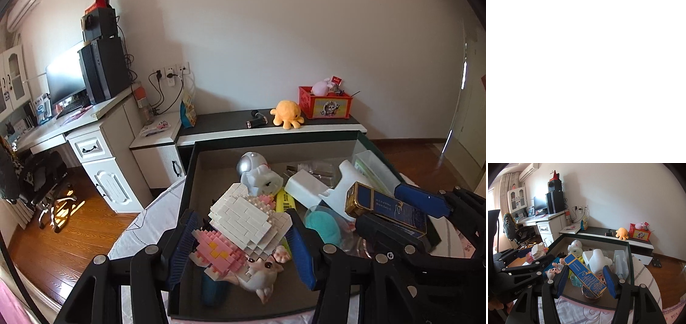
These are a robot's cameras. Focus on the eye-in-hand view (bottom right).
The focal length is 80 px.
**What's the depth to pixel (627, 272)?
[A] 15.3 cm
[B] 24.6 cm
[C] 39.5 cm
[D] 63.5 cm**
A

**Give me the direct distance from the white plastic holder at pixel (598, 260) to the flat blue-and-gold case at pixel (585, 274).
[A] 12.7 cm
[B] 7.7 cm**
B

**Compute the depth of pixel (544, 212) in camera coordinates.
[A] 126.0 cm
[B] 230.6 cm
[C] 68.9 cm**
A

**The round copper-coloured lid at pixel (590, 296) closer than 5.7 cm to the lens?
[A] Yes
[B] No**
B

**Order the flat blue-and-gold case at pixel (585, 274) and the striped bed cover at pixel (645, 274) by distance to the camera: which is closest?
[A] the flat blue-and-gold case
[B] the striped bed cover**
A

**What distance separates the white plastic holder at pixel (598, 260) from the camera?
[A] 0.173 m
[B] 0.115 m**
A

